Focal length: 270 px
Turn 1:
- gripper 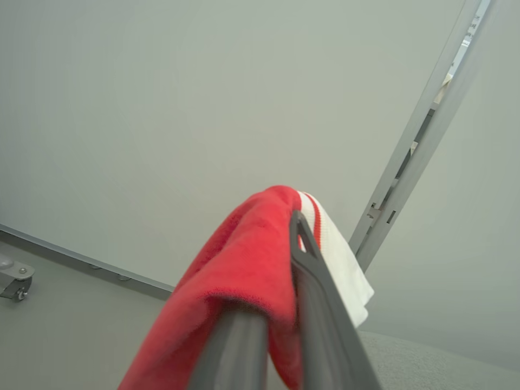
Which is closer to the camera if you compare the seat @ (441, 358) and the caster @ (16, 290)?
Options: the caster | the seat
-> the seat
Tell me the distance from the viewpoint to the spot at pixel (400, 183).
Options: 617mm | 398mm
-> 617mm
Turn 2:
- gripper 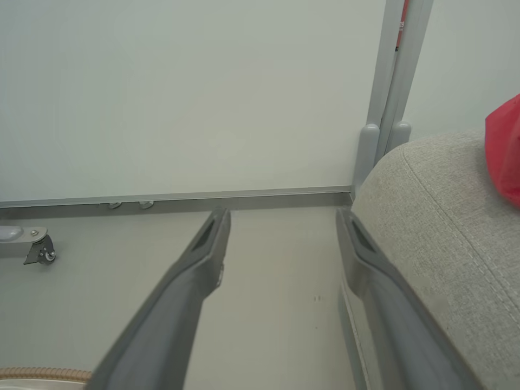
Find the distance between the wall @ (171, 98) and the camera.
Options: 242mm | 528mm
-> 528mm
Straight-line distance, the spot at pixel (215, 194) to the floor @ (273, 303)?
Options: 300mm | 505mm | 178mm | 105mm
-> 300mm
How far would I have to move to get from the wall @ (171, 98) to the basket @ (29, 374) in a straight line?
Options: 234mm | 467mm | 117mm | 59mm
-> 467mm
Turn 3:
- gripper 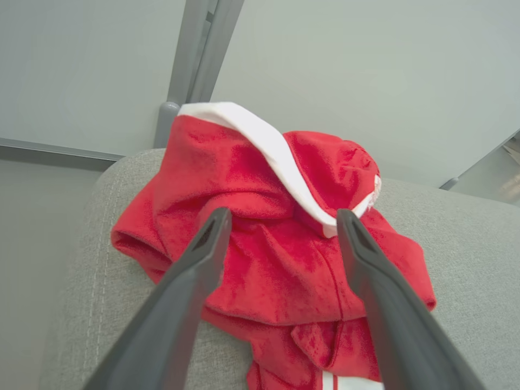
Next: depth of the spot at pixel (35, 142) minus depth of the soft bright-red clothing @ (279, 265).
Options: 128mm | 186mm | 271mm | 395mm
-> 395mm
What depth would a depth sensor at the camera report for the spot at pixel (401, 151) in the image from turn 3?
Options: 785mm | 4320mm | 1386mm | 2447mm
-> 785mm
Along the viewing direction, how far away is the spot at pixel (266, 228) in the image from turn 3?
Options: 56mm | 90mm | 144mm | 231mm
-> 144mm
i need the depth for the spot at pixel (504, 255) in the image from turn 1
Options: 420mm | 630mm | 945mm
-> 630mm
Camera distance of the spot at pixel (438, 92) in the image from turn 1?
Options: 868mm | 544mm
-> 544mm
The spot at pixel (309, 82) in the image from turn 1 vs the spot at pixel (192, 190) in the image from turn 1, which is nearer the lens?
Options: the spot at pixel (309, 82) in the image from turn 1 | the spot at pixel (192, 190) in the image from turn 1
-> the spot at pixel (309, 82) in the image from turn 1
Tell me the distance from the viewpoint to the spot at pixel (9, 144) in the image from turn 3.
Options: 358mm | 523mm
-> 523mm
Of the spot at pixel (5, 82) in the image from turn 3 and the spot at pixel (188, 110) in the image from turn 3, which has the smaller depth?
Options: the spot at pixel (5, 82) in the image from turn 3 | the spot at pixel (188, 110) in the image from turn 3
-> the spot at pixel (188, 110) in the image from turn 3
